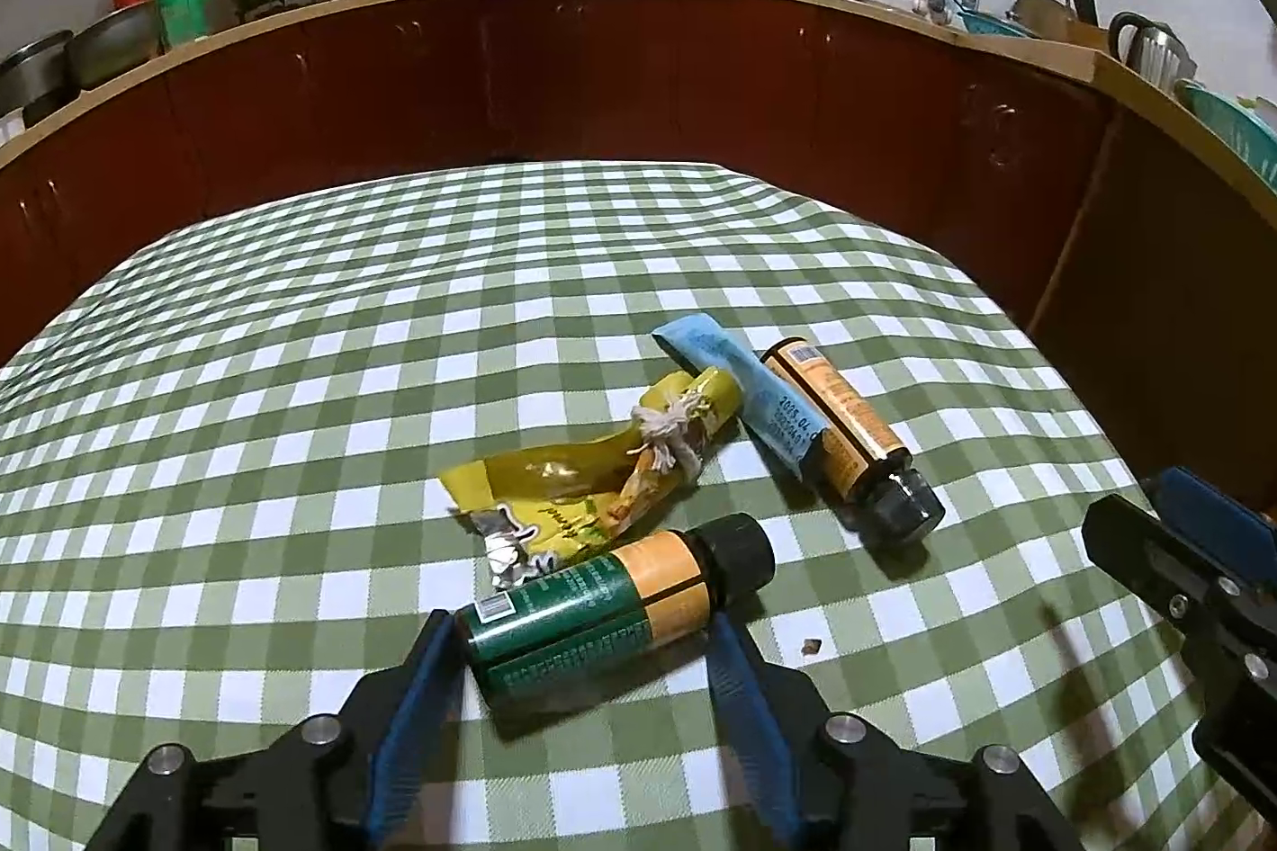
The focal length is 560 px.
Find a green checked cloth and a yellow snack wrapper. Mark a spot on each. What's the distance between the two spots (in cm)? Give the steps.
Green checked cloth: pixel (188, 519), depth ≈ 15.4 cm
Yellow snack wrapper: pixel (548, 507), depth ≈ 13.9 cm
Offset across the image ≈ 12.6 cm
Depth offset = 15.4 - 13.9 = 1.5 cm
Distance = √(offset across the image² + depth offset²) = √(12.6² + 1.5²) = 12.7 cm
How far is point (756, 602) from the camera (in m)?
0.135
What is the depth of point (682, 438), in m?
0.146
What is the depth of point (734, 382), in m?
0.155
